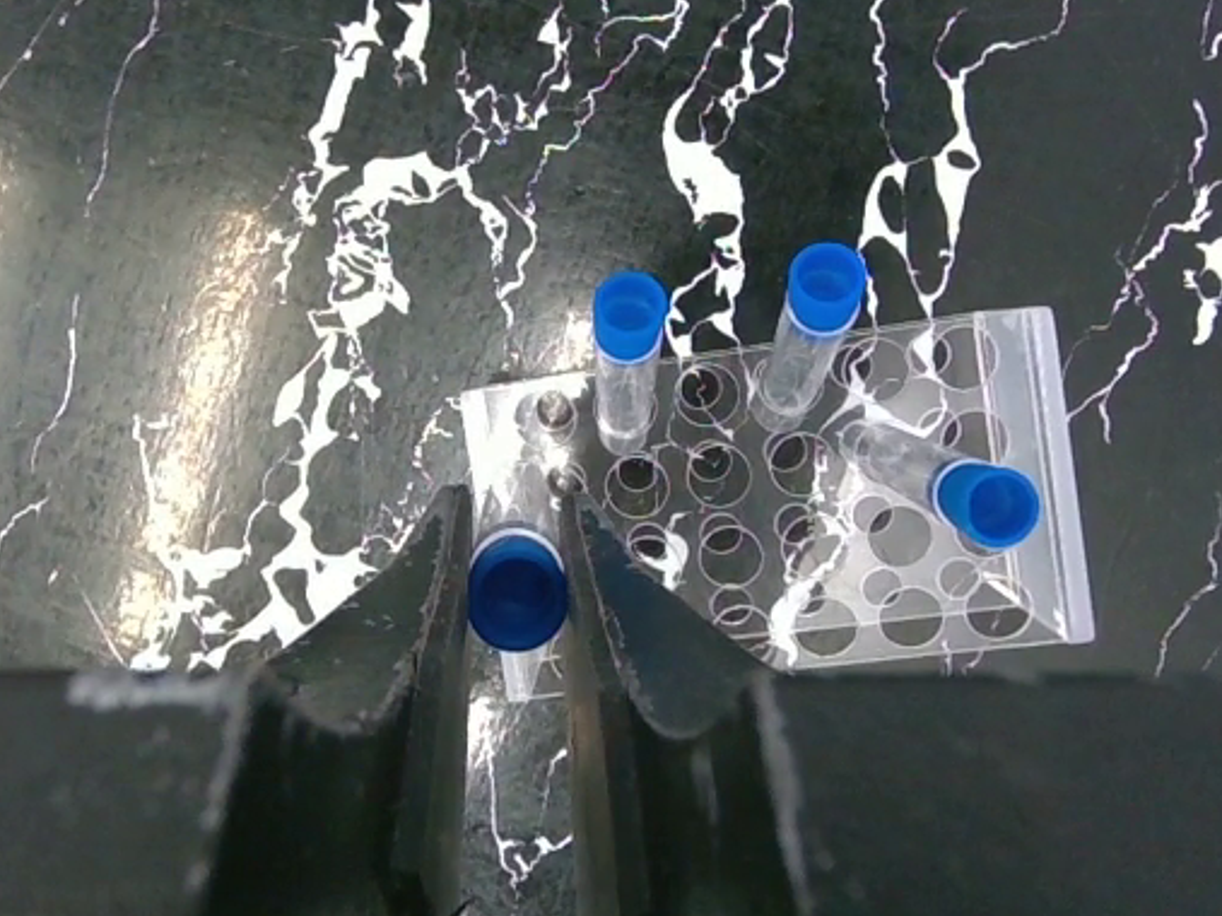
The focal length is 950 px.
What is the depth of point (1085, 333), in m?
0.236
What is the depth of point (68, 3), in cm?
26.6
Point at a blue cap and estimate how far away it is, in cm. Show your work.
Location: (627, 300)
Opposite edges: (617, 361), (637, 274)
Size in the image = sqrt((637 - 617)^2 + (361 - 274)^2) = 89 px
True size: about 1.6 cm
Distance = focal length * true size / size in the image = 950 * 1.6 / 89 = 17.1 cm
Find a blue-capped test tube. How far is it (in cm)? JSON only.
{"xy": [987, 500], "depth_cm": 15.6}
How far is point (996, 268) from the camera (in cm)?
23.8
